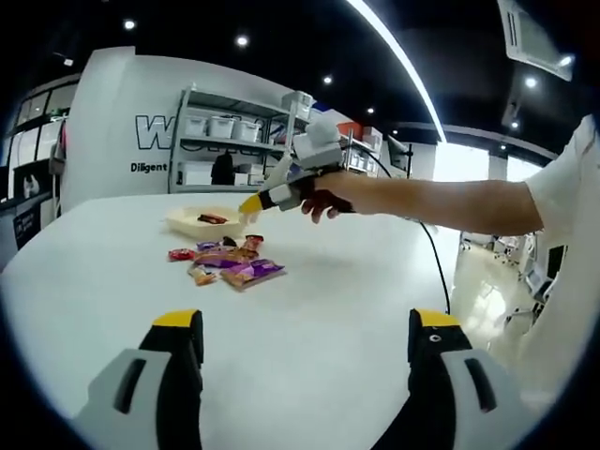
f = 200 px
> How far off is the white desk seen at (337, 309) from the spot at pixel (286, 357) in feet? Tell me briefly.
Around 0.3ft, point to point.
> The spot at pixel (269, 94) to the spot at pixel (439, 141), how far in feet? Answer in a sentence.
It's about 14.6ft.
> Could you work out the distance between the spot at pixel (347, 387) and the spot at pixel (236, 87) in feet? Tell me briefly.
~11.2ft
> Tell me which of the white desk seen at (337, 309) and the spot at pixel (439, 141) sits nearer to the lens. Answer in a sentence.
It looks like the white desk seen at (337, 309) is nearer.
> Can you tell how far the spot at pixel (269, 94) is from the camera in feet? Tell me briefly.
9.4ft or so.
> Out of the spot at pixel (347, 387) and the spot at pixel (286, 357), which is closer in? Tell me briefly.
Looks like the spot at pixel (347, 387).
